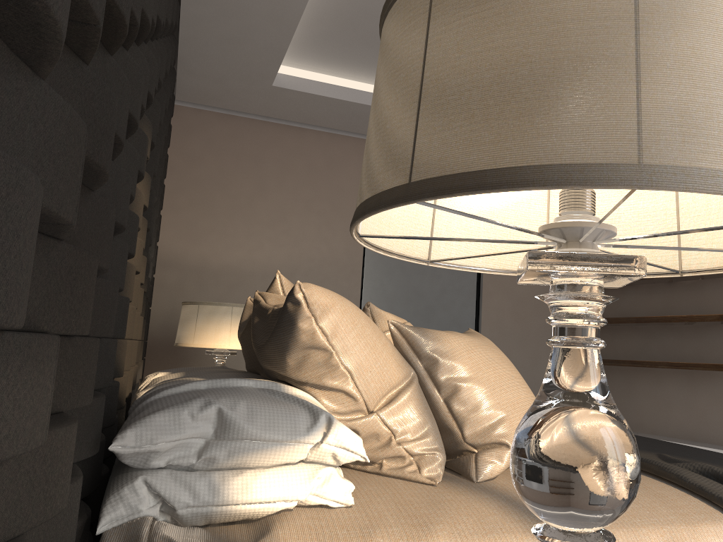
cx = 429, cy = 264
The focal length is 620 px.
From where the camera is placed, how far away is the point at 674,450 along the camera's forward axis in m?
2.02

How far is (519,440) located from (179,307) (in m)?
3.90

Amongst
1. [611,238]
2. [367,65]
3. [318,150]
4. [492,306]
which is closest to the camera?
[611,238]

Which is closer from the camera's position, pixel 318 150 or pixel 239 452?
pixel 239 452

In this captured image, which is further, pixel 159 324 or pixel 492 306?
pixel 492 306

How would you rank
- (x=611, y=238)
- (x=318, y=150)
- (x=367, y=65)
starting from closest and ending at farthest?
1. (x=611, y=238)
2. (x=367, y=65)
3. (x=318, y=150)

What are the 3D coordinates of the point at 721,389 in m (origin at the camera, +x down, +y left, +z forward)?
(0.86, -2.02, 4.29)

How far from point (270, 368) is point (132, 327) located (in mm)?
604

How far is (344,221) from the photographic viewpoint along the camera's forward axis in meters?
4.58

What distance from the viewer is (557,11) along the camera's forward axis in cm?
45

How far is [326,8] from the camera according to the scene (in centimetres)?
328

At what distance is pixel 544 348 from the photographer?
5.10 m

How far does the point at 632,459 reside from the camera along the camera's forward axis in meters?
0.57

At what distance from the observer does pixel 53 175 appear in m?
0.52

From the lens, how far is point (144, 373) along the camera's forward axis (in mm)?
3964

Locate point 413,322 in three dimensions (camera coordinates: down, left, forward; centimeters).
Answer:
(44, 13, 475)

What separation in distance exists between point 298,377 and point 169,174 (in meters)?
3.22

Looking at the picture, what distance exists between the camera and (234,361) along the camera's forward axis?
418 centimetres

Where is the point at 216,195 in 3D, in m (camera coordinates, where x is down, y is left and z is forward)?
(-0.48, 1.46, 4.26)

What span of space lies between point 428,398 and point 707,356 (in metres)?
3.47

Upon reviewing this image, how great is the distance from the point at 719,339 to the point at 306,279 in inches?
116

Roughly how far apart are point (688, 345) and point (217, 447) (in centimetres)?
412

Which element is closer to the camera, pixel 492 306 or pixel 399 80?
pixel 399 80
